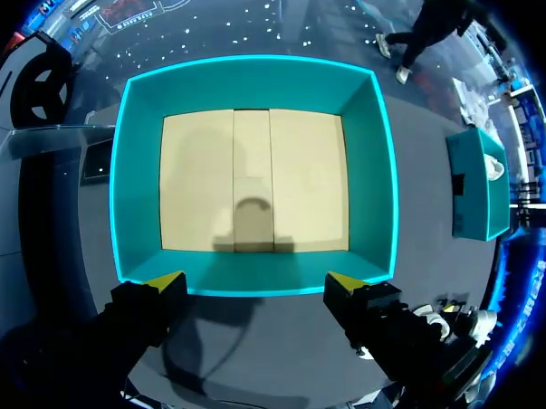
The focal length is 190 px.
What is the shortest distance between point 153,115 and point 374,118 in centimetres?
36.7

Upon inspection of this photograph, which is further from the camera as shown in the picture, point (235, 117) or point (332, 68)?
point (235, 117)

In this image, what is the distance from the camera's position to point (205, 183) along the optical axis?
323 mm

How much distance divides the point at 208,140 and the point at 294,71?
19.3 cm

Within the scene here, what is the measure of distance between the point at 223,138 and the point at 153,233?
21.2cm

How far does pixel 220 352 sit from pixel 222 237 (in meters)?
0.281

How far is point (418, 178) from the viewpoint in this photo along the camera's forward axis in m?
0.366

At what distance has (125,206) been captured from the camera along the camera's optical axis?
211 mm

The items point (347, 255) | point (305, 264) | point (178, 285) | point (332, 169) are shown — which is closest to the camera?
point (178, 285)

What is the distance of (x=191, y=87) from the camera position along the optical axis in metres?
0.239

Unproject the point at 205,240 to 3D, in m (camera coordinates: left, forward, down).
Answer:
(0.119, 0.323, 0.064)

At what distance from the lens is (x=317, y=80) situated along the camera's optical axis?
0.790ft

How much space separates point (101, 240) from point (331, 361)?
637 millimetres

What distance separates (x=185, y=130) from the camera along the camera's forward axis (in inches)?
12.50

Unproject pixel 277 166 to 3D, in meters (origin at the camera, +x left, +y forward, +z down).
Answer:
(-0.008, 0.333, -0.066)

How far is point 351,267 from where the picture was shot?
25.3cm

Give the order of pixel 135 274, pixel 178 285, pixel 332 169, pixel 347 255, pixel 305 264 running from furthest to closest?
pixel 332 169 → pixel 347 255 → pixel 305 264 → pixel 135 274 → pixel 178 285

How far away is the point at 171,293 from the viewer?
80mm

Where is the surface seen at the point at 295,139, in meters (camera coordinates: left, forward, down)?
(-0.042, 0.335, -0.118)

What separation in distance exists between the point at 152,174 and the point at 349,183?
360 mm

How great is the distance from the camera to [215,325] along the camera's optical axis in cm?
32.9

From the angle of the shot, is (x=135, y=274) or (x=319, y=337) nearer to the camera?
(x=135, y=274)

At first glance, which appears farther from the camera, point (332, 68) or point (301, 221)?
point (301, 221)
